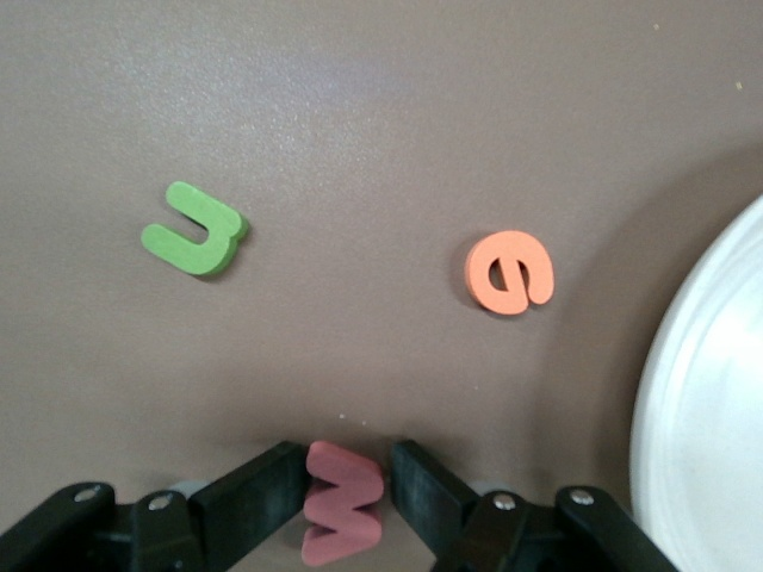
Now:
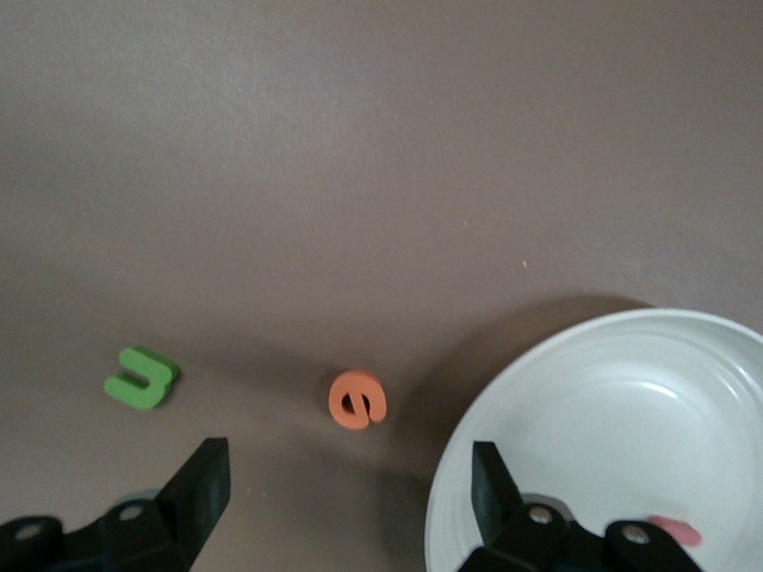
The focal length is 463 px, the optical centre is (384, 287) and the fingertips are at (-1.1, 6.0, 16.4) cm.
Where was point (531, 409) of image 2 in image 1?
out of view
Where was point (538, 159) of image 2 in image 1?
out of view
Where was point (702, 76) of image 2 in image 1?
out of view
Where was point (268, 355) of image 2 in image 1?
[379, 206]
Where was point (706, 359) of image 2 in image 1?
out of view
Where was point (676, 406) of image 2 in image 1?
out of view
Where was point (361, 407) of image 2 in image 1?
[517, 280]
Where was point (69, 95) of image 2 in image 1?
out of view
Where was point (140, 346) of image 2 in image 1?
[195, 187]
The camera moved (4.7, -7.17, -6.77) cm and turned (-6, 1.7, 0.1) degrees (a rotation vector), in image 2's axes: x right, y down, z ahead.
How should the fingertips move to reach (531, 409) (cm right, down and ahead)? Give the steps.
Same point in image 1: out of view, so can't triangulate
Depth ≈ 21.3 cm
Right of the camera = (x - centre x) * depth / focal length = (531 - 384) * 21.3 / 463 = 6.8 cm
Down from the camera = (y - centre y) * depth / focal length = (409 - 287) * 21.3 / 463 = 5.6 cm
Offset = (right, down, depth) - fingertips = (6.8, 5.6, 21.3) - (-1.1, 6.0, 16.4) = (7.9, -0.4, 4.9) cm
Between the fingers? no
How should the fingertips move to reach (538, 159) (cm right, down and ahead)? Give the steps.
Same point in image 1: out of view, so can't triangulate
Depth ≈ 20.8 cm
Right of the camera = (x - centre x) * depth / focal length = (538 - 384) * 20.8 / 463 = 6.9 cm
Down from the camera = (y - centre y) * depth / focal length = (159 - 287) * 20.8 / 463 = -5.8 cm
Offset = (right, down, depth) - fingertips = (6.9, -5.8, 20.8) - (-1.1, 6.0, 16.4) = (8.0, -11.8, 4.4) cm
Between the fingers? no
